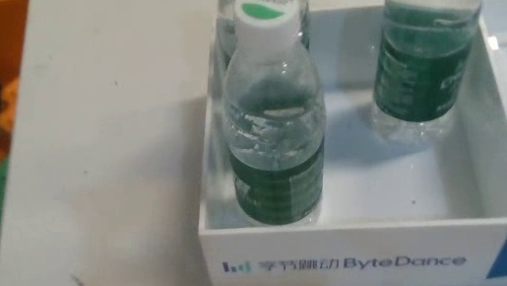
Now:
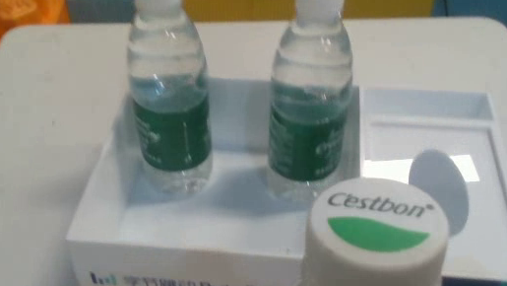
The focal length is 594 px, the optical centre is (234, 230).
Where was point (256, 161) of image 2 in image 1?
[353, 99]
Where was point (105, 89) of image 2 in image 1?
[162, 36]
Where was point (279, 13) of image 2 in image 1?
out of view
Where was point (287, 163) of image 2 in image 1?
[406, 103]
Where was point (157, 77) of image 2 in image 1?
hidden
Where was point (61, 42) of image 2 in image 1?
out of view
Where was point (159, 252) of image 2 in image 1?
[303, 236]
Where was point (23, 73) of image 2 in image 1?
[66, 30]
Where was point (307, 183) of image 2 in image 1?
[426, 122]
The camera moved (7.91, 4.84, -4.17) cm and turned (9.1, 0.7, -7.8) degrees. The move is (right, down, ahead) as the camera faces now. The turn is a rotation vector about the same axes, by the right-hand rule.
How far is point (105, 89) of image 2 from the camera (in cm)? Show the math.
Same point in image 1: (162, 36)
Lens distortion: small
Corrected for the turn = (162, 36) rotated by (-9.1, -0.7, 7.8) degrees = (177, 128)
Parallax in x = 177 − 105 = 72 px
Pixels from centre = 177 − 234 = -57 px
Depth = (focal length × move right − pixels from centre × move ahead) ÷ parallax = (594 × 7.91 − (-57) × (-4.17)) ÷ 72 = (4698.54 − 237.69) ÷ 72 = 4460.85 ÷ 72 = 62.0 cm
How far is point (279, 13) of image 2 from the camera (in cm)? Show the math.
Same point in image 1: out of view, so can't triangulate
Depth by eye ≈ 97.8 cm
